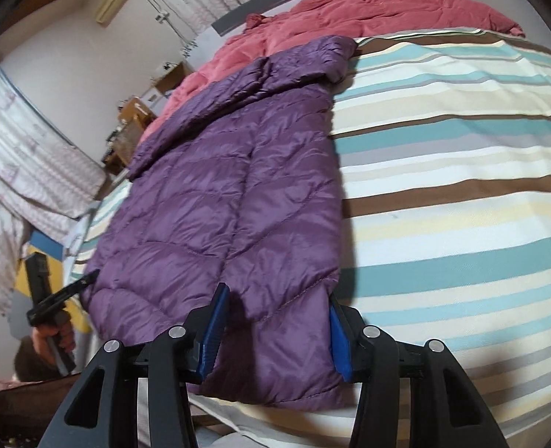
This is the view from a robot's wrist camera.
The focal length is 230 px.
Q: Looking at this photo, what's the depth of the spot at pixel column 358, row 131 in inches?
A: It's roughly 7.1 inches from the lens.
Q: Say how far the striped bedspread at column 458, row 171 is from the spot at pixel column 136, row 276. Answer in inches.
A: Straight line: 10.8 inches.
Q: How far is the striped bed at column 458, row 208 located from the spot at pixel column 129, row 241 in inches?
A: About 12.9 inches apart.
